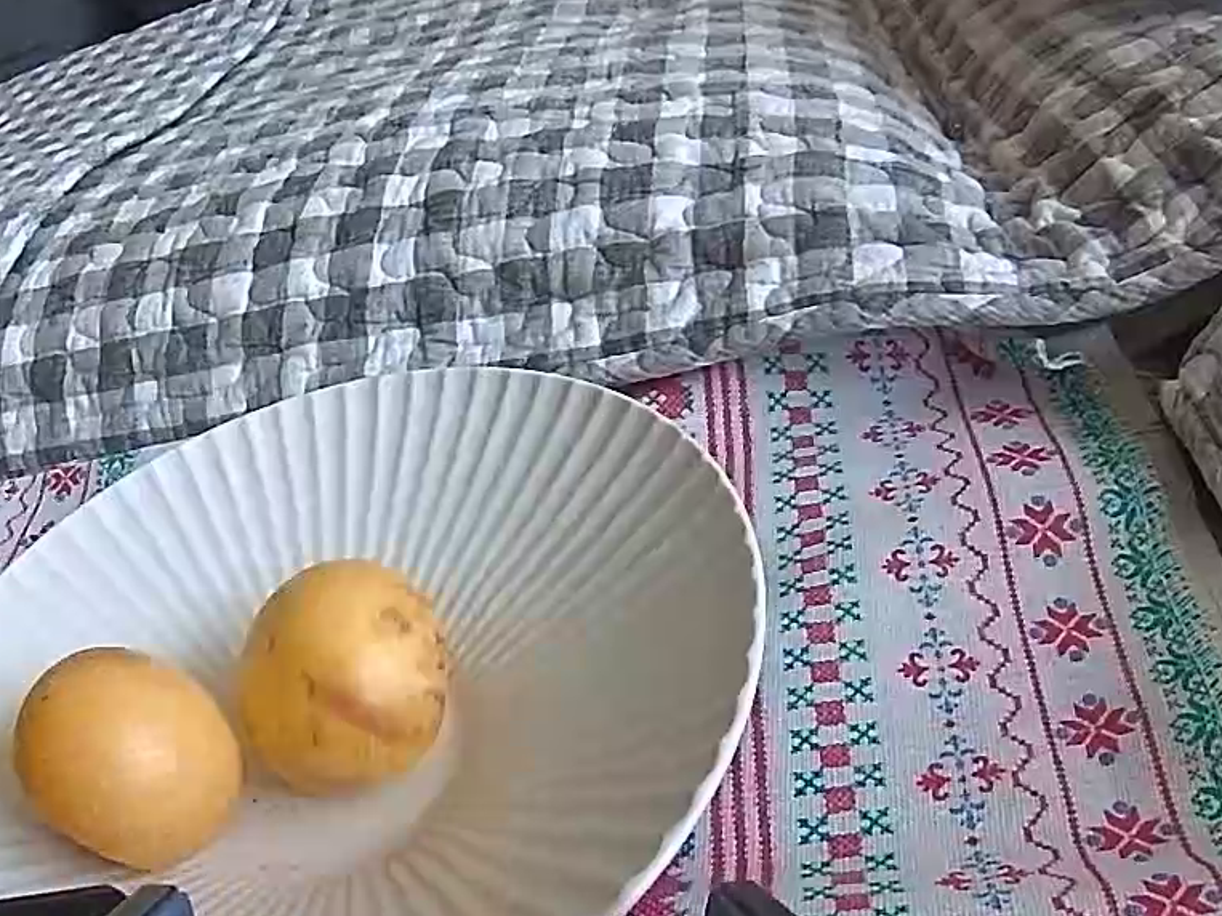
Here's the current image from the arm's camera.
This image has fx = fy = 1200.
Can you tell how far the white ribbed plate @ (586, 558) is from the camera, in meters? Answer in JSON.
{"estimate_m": 0.268}
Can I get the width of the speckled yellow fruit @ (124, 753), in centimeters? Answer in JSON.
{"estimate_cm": 4.9}
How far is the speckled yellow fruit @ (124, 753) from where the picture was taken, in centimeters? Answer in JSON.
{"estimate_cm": 23.7}
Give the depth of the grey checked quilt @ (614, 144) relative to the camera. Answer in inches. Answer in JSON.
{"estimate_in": 14.3}
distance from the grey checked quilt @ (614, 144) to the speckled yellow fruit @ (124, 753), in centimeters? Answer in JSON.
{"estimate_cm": 25.3}
